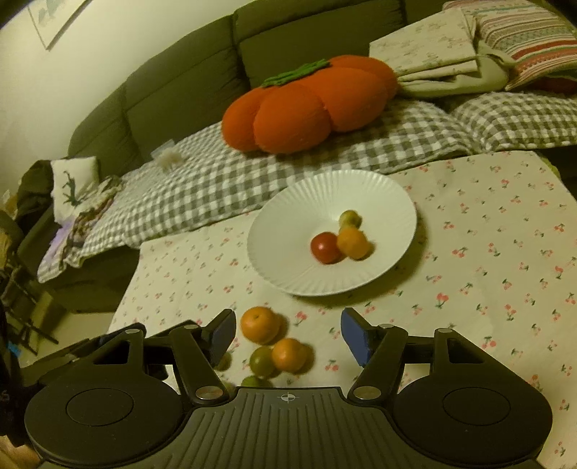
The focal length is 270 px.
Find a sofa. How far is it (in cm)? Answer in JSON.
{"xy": [188, 83], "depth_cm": 79.7}
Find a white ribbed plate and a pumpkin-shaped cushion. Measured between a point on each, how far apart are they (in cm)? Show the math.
White ribbed plate: pixel (289, 217), depth ≈ 37.0 cm
Pumpkin-shaped cushion: pixel (307, 108), depth ≈ 36.5 cm
Difference in the image plane ≈ 16.8 cm
Depth difference = 37.0 - 36.5 = 0.5 cm
Total distance = sqrt(difference in the image plane^2 + depth difference^2) = sqrt(16.8^2 + 0.5^2) = 16.8 cm
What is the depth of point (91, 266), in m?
0.68
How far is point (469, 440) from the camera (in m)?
0.04
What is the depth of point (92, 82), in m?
0.91
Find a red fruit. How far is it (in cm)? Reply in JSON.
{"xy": [326, 247], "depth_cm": 29.9}
